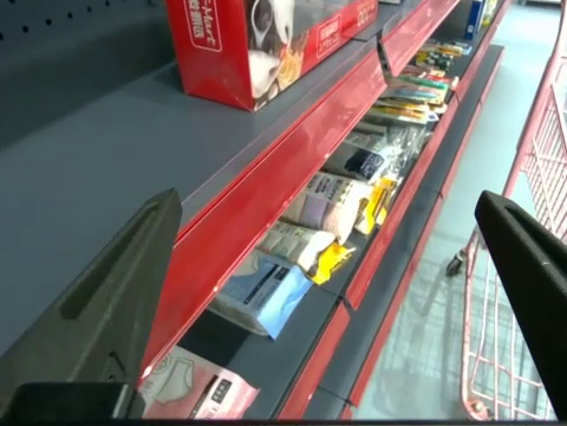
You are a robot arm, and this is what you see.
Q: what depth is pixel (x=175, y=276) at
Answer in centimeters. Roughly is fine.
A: Maybe 19 centimeters.
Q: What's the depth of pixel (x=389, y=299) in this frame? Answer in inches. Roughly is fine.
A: 43 inches from the camera.
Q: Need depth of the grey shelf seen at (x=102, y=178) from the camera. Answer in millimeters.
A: Estimated at 239 millimeters.
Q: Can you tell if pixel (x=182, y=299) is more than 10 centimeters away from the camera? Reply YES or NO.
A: YES
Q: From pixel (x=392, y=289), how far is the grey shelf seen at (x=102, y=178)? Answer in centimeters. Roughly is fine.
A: They're about 102 centimeters apart.
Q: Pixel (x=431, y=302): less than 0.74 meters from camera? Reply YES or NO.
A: NO
